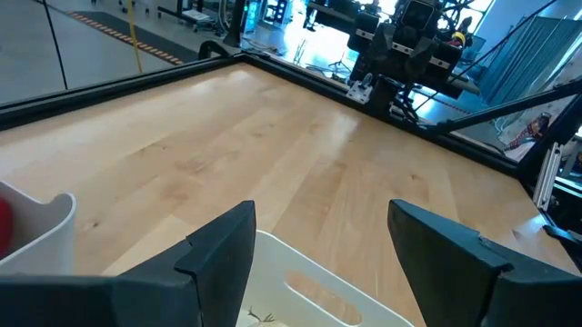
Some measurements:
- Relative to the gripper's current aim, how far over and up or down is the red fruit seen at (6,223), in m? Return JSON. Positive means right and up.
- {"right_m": -0.208, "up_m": -0.051}
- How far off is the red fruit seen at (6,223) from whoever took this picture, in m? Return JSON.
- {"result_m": 0.201}
